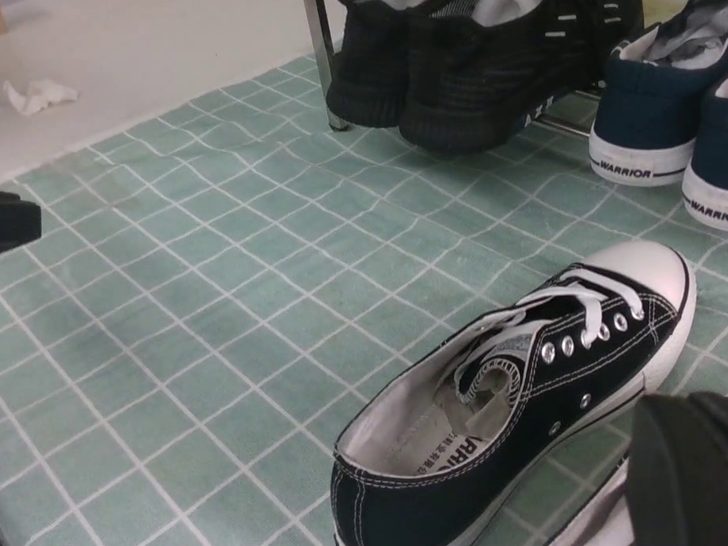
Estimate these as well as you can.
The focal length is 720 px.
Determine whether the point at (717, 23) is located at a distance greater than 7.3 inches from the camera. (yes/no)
yes
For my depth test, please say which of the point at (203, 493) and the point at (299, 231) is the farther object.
the point at (299, 231)
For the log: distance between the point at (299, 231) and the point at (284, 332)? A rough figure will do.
around 4 inches
